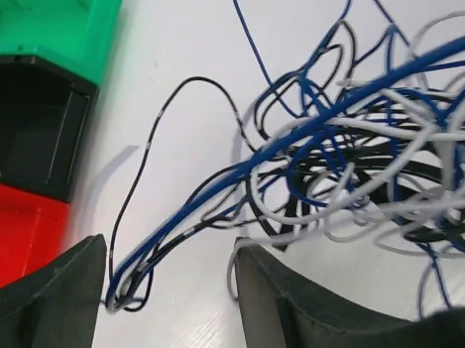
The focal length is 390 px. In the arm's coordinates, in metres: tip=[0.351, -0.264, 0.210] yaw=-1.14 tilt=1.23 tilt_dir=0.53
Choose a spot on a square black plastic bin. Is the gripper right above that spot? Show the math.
Square black plastic bin: pixel (1, 120)
Spot straight below the gripper: (236, 290)
Offset right in the image: about -0.252 m
Offset up in the image: about 0.192 m
Image right, in the arm's axes = (cos(yaw), sin(yaw)) = (cos(-1.14), sin(-1.14)) = (0.418, -0.909)
Image up, in the arm's axes = (-sin(yaw), cos(yaw)) = (0.909, 0.418)
Move = offset right * image right + offset up * image up = -0.252 * (0.418, -0.909) + 0.192 * (0.909, 0.418) = (0.069, 0.309) m
New position = tip + move = (0.351, -0.264) + (0.069, 0.309) = (0.420, 0.045) m
Length of the move = sqrt(0.069^2 + 0.309^2) = 0.317 m
Lined up (within 0.02 m)? 0.317 >= 0.02, so no
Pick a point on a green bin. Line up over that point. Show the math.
Green bin: pixel (50, 9)
Spot straight below the gripper: (236, 290)
Offset right in the image: about -0.197 m
Offset up in the image: about 0.323 m
Image right, in the arm's axes = (cos(yaw), sin(yaw)) = (cos(-1.14), sin(-1.14)) = (0.418, -0.909)
Image up, in the arm's axes = (-sin(yaw), cos(yaw)) = (0.909, 0.418)
Move = offset right * image right + offset up * image up = -0.197 * (0.418, -0.909) + 0.323 * (0.909, 0.418) = (0.211, 0.314) m
New position = tip + move = (0.351, -0.264) + (0.211, 0.314) = (0.562, 0.050) m
Length of the move = sqrt(0.211^2 + 0.314^2) = 0.378 m
Lined up before the move (within 0.02 m)? 0.378 >= 0.02, so no
